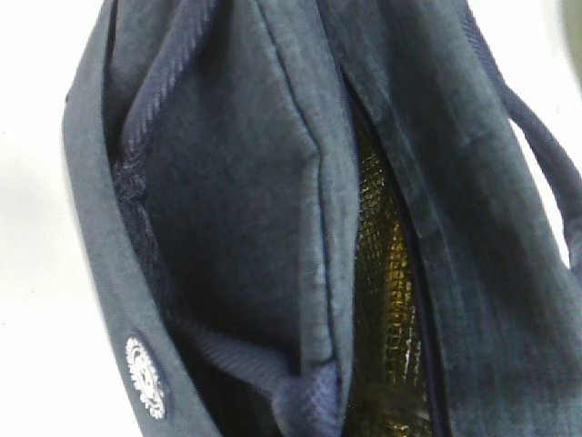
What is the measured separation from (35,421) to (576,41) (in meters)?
0.563

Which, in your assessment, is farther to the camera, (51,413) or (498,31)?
(498,31)

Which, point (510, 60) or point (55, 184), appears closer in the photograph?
point (55, 184)

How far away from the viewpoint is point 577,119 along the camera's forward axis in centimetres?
43.5

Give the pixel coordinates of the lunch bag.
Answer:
(228,181)

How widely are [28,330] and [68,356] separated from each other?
24 millimetres

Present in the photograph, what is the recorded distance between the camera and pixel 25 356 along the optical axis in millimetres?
231

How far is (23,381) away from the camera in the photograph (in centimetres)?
22.8

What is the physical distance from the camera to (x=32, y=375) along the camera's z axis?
0.230 meters

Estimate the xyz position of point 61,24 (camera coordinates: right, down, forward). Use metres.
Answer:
(-0.145, -0.113, 0.285)

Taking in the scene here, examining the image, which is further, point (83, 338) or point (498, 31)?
point (498, 31)

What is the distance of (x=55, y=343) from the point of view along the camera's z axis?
0.779 ft

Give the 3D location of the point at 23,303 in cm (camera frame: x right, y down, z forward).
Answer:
(-14.1, 5.2, 23.7)

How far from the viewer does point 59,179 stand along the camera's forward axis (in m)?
0.260

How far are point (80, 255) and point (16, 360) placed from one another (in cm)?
6.0

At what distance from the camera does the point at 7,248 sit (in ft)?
0.792

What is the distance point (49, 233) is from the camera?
251mm

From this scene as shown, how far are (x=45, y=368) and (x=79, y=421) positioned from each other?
0.106 feet
